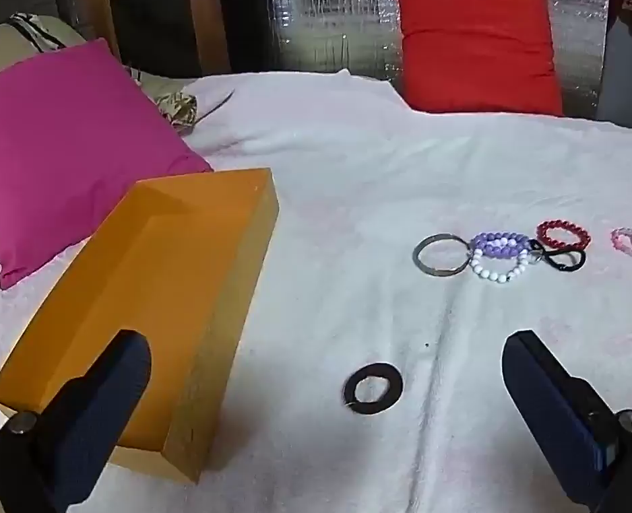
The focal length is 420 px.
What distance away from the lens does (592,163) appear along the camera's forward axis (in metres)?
0.567

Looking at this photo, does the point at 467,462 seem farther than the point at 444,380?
No

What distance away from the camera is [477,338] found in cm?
34.7

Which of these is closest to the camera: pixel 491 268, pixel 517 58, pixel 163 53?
pixel 491 268

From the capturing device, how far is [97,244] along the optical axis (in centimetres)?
44.9

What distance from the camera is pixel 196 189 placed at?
536 millimetres

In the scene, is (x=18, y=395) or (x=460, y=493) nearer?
(x=460, y=493)

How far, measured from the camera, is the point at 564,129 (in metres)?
0.690

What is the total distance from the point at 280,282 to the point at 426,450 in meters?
0.231

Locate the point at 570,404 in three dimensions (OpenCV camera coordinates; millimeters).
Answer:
(55, 34, 74)

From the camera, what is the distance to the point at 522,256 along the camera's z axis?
41.4 centimetres

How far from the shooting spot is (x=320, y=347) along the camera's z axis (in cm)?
36.5

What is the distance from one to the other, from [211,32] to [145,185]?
624 mm

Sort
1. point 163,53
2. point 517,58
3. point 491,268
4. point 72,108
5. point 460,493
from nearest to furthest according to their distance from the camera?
point 460,493 < point 491,268 < point 72,108 < point 517,58 < point 163,53

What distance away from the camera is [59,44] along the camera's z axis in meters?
0.799

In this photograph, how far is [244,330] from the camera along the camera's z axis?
1.276 ft

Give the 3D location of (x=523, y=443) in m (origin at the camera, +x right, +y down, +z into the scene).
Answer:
(0.154, 0.146, 0.262)

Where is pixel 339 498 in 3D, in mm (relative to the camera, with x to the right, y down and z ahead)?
(16, 174, 260)

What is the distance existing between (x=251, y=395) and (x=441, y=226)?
29.3 centimetres

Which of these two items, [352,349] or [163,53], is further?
[163,53]

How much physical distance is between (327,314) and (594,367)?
0.840 feet

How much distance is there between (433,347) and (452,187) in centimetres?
27.9
